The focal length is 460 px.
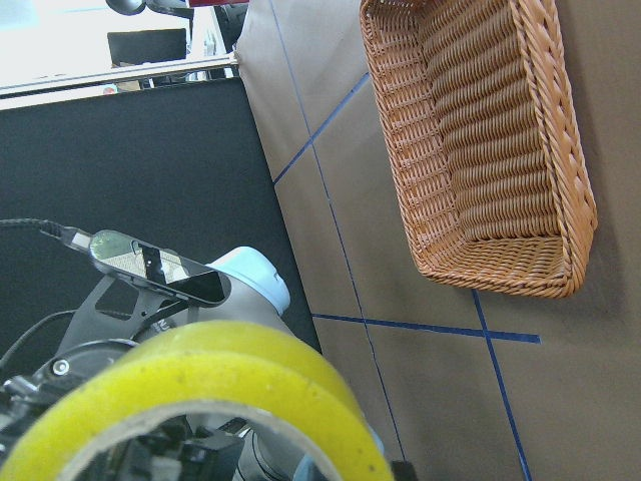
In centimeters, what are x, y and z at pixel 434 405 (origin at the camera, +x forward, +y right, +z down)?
(77.4, 18.8, 27.8)

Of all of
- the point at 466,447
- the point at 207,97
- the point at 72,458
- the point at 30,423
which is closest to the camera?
the point at 72,458

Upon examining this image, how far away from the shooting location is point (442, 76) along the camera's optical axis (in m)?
0.525

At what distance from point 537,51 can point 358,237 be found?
0.573 meters

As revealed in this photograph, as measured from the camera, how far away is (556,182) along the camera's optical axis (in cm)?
35.5

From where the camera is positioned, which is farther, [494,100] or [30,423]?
[494,100]

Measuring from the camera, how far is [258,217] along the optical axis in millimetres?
1359

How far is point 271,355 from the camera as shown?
0.371 feet

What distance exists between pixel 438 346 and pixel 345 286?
34.0cm

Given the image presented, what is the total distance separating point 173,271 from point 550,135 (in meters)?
0.296

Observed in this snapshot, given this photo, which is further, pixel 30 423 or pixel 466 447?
pixel 466 447

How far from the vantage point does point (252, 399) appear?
0.346 ft

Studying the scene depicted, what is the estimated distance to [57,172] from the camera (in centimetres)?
121.0

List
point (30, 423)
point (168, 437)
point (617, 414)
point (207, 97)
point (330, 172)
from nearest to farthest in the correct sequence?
1. point (168, 437)
2. point (30, 423)
3. point (617, 414)
4. point (330, 172)
5. point (207, 97)

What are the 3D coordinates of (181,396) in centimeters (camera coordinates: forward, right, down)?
(10.5, -3.2, 3.6)

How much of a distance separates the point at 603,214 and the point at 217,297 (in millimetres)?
327

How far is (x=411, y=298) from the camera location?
75.3cm

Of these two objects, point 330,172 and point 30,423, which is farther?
point 330,172

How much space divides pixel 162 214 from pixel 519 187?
1037 mm

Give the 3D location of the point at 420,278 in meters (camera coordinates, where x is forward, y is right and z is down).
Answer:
(0.707, 0.150, 0.060)

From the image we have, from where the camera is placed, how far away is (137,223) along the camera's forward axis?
125.8 cm

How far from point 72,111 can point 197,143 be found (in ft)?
1.084

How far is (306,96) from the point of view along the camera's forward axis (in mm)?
944
